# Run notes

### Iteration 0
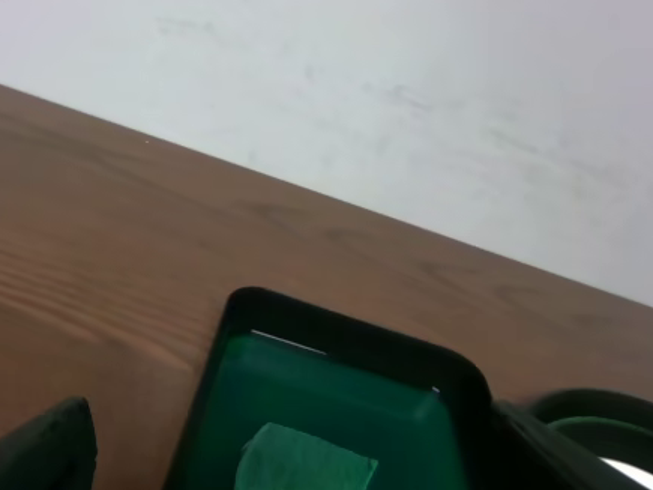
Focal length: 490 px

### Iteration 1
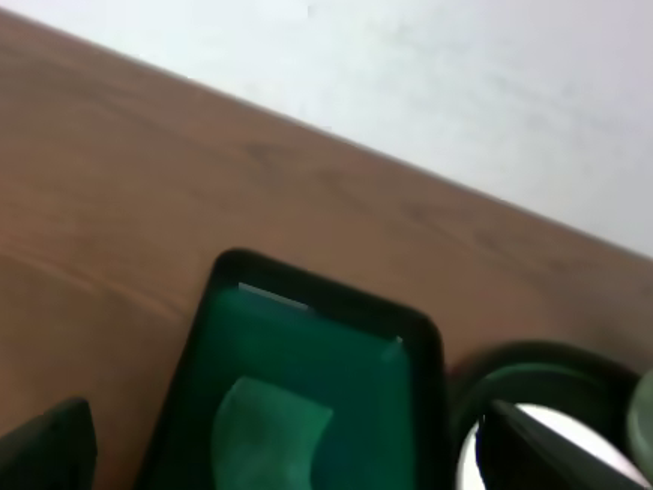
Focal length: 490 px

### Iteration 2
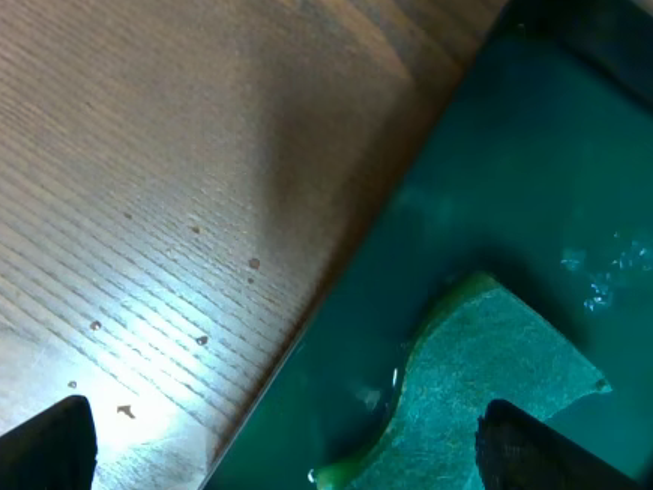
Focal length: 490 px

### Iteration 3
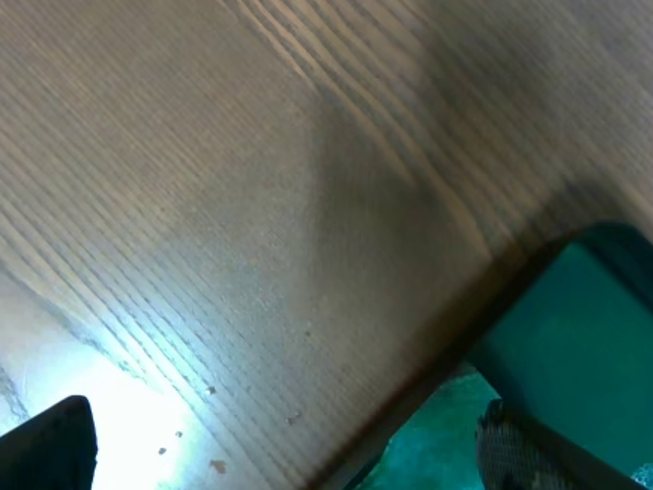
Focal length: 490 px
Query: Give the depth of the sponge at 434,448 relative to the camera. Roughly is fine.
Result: 247mm
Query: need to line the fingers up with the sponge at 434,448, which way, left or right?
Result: right
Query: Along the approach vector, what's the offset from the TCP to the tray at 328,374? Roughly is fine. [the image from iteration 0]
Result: 206mm
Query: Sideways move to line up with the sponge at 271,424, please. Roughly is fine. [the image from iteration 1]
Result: left 9mm
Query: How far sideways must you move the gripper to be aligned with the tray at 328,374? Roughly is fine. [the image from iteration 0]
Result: right 30mm
